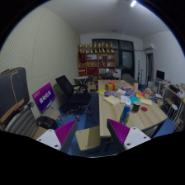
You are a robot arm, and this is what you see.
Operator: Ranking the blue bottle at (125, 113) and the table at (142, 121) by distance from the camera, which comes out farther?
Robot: The table is deeper.
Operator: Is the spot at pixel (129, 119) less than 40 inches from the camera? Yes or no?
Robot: yes
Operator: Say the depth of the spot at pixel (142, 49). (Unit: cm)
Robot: Roughly 289.0 centimeters.
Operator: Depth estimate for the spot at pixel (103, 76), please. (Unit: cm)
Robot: Close to 272.0 centimeters.
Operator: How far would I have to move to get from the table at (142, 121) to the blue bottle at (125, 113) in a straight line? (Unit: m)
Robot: They're about 0.278 meters apart.
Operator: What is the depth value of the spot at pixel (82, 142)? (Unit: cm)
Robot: 67.2 centimeters or so.
